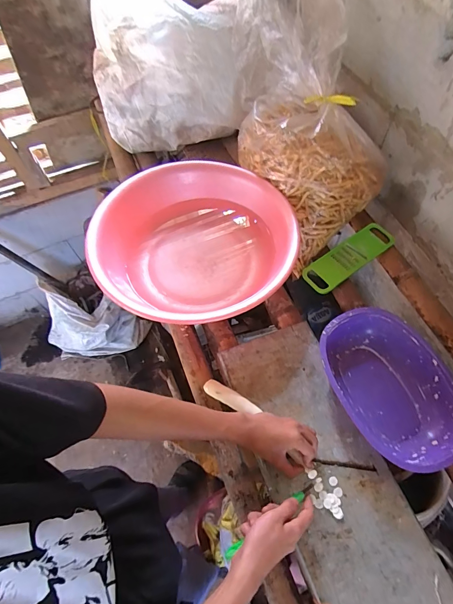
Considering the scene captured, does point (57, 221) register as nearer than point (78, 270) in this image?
Yes

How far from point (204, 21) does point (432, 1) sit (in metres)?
0.513

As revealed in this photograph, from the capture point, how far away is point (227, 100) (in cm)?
90.4

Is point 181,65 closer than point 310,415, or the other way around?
point 310,415

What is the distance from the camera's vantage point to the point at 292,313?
0.716 m

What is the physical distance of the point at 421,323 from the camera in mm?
941

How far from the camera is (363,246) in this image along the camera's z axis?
813 millimetres

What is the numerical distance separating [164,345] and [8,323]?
0.749 m

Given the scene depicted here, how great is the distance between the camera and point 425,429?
572mm

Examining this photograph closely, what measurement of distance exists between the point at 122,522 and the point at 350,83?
1.119m

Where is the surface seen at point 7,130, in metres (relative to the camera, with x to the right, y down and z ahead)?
(-0.692, -0.542, 1.206)

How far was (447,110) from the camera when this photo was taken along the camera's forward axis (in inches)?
26.36

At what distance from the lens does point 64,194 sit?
1.387 meters

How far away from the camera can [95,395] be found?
15.86 inches

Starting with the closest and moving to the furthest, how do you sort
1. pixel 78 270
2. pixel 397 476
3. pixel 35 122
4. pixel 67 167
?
pixel 397 476, pixel 35 122, pixel 67 167, pixel 78 270

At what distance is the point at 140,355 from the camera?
5.408 ft

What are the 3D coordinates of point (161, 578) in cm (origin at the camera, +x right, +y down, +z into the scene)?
(-9.8, 43.3, 49.5)

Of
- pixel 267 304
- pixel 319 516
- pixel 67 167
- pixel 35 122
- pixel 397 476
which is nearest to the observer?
pixel 319 516

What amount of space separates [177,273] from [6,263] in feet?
3.486

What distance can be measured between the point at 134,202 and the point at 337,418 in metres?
0.644

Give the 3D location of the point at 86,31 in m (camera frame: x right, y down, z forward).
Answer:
(-0.396, -0.779, 1.095)

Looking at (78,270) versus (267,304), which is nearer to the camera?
(267,304)

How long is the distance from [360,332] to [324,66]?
1.939 ft
